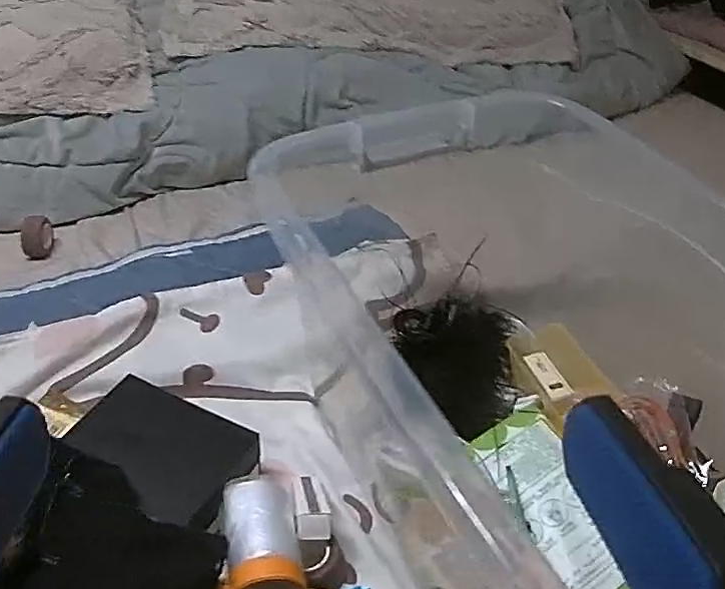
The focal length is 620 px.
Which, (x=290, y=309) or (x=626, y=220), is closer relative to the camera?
(x=626, y=220)

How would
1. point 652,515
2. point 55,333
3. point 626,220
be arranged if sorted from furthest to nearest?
point 55,333 > point 626,220 > point 652,515

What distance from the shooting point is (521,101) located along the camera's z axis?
1.452 ft

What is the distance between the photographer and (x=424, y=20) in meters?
0.872

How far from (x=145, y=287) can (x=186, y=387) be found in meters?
0.130

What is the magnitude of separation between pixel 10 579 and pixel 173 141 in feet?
1.863

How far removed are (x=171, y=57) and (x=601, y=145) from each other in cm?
57.0

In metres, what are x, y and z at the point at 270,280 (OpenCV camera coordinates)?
(-0.081, -0.012, 0.541)

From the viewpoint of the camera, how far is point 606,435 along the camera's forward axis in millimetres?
100

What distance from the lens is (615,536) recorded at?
0.093 meters

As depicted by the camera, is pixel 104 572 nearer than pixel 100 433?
Yes

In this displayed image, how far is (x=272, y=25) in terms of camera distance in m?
0.787

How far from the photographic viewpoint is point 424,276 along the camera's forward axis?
574 millimetres

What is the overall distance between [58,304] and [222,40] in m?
0.436

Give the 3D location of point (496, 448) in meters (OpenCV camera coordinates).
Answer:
(0.084, 0.097, 0.370)

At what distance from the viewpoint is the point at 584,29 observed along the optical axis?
94.8 centimetres

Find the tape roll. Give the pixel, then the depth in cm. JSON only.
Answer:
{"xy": [264, 548], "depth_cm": 31.5}

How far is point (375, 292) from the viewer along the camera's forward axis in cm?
55.1
